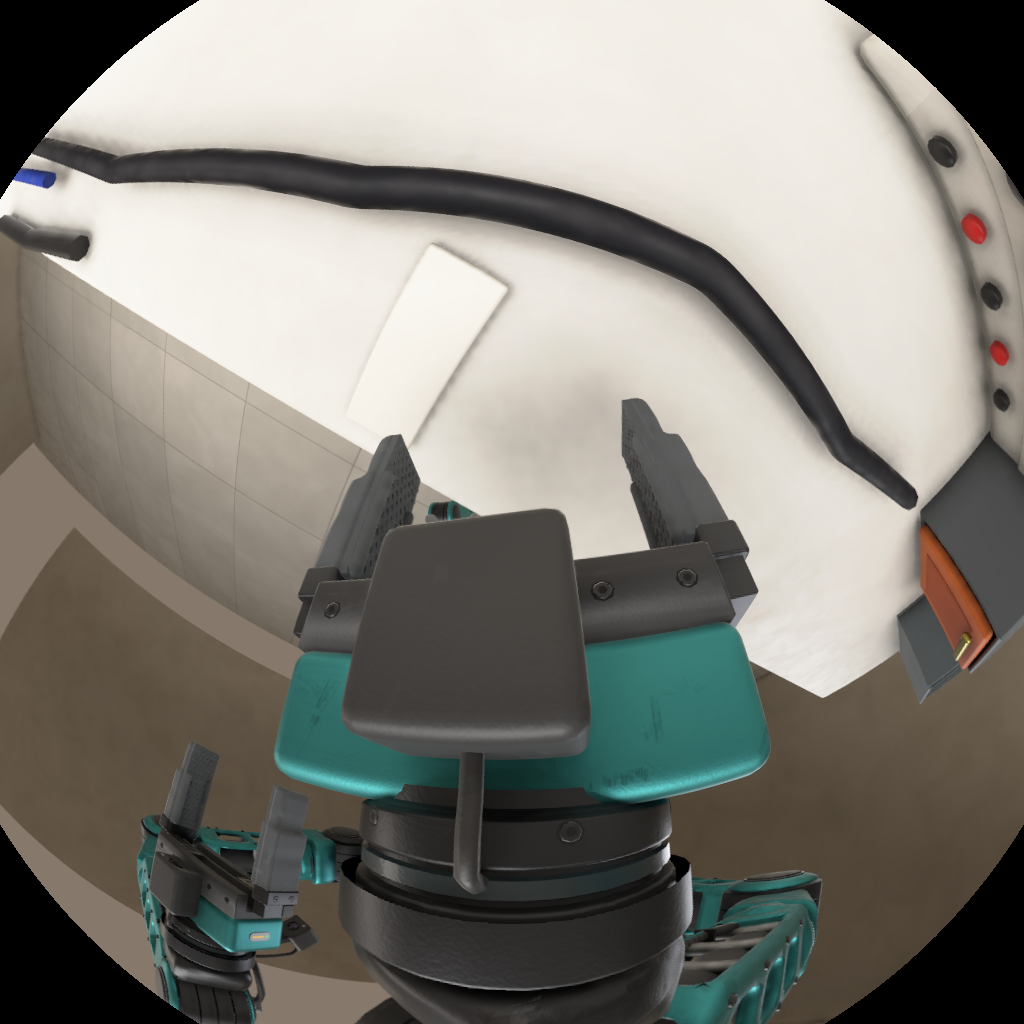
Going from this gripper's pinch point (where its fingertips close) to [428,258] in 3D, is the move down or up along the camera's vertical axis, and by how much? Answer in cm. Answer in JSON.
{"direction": "up", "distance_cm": 9.4}

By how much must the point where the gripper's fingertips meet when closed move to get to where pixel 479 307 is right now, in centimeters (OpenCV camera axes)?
(-1.7, -7.2, 0.7)

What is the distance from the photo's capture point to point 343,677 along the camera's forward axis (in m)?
0.062

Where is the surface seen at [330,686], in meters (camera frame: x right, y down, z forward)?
(-0.037, 0.035, 0.061)

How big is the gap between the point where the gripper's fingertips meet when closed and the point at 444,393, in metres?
0.071

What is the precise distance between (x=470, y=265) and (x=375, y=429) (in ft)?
0.376

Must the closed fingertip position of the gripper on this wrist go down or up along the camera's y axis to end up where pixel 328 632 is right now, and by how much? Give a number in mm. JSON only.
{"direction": "down", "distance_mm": 58}

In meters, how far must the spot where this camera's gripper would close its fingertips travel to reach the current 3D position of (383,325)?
0.103

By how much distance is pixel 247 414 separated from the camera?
3.479 ft

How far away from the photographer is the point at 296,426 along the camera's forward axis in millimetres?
1093

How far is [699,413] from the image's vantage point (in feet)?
0.636

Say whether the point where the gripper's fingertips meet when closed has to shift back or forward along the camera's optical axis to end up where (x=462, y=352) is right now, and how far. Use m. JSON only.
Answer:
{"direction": "forward", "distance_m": 0.023}

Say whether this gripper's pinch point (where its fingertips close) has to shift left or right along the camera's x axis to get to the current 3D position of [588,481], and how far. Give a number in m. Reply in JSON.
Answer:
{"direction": "right", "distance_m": 0.050}

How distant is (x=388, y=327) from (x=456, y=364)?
0.143 feet

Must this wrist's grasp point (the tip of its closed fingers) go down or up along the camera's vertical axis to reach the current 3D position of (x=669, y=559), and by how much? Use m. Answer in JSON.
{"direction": "down", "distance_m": 0.041}

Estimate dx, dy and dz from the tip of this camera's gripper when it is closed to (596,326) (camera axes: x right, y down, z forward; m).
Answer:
(0.043, -0.066, 0.013)

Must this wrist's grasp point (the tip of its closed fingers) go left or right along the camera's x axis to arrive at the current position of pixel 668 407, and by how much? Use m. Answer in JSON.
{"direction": "right", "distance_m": 0.092}

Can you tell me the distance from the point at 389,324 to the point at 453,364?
4.2cm

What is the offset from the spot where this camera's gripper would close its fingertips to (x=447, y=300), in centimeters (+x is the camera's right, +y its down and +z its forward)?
(-3.3, -7.6, 0.5)

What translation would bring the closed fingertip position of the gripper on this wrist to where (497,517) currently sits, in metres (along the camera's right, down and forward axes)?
(-0.003, 0.032, -0.098)
